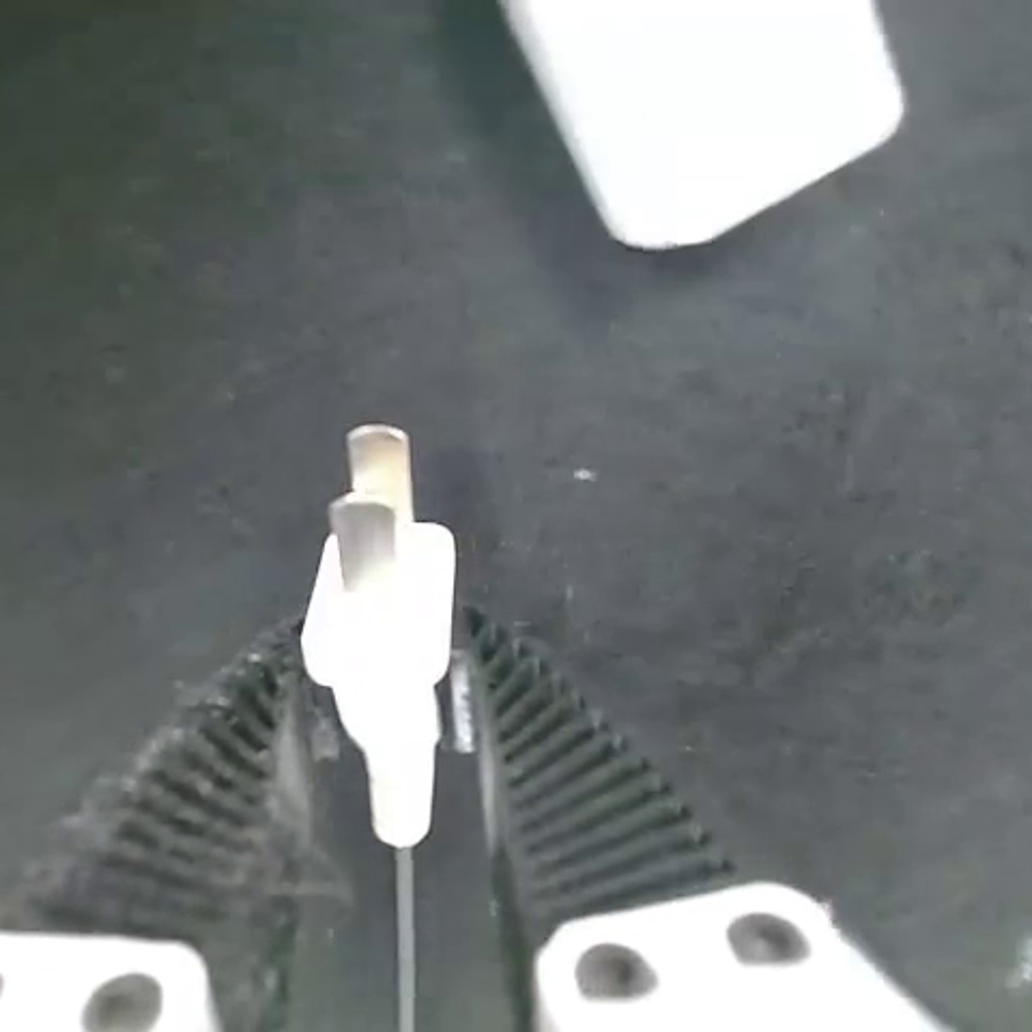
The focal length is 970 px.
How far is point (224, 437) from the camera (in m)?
0.126
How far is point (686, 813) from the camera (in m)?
0.090
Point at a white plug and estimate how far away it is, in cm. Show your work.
Pixel: (377, 628)
Endpoints: (303, 626), (450, 643)
Size in pixels = sqrt((450 - 303)^2 + (643 - 626)^2) = 148 px
Real size ≈ 1.8 cm
Depth = focal length * real size / size in pixels = 970 * 1.8 / 148 = 11.8 cm
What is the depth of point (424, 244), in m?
0.124
